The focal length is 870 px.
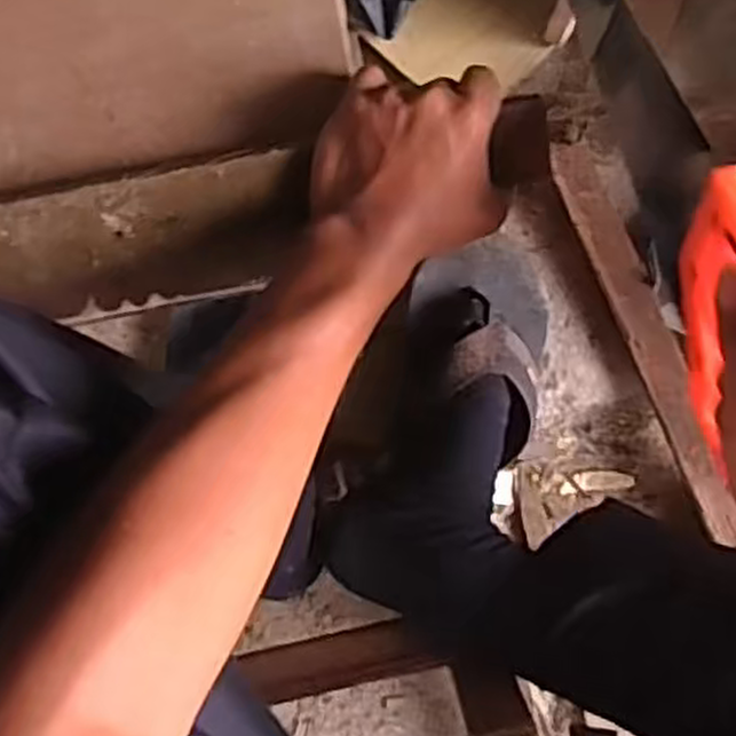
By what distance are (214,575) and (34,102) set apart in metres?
0.31

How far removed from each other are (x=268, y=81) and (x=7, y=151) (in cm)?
15.5

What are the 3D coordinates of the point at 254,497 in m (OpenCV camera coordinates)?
(-0.042, 0.044, 0.335)

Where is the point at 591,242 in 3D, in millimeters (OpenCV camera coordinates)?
(172, -101, 668)

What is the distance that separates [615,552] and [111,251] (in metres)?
0.36

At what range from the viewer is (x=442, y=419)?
2.130 feet

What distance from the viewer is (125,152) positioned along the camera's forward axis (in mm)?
479

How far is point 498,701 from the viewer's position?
1.982 ft

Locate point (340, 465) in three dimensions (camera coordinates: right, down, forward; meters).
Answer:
(-0.022, 0.071, 0.719)

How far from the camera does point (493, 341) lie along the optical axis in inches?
25.02

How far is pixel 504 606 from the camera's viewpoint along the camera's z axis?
599 millimetres

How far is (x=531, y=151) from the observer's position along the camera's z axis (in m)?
0.46

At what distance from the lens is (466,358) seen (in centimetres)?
63.5

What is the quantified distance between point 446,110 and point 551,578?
1.035 ft

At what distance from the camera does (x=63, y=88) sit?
1.562 feet

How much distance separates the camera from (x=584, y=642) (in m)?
0.57
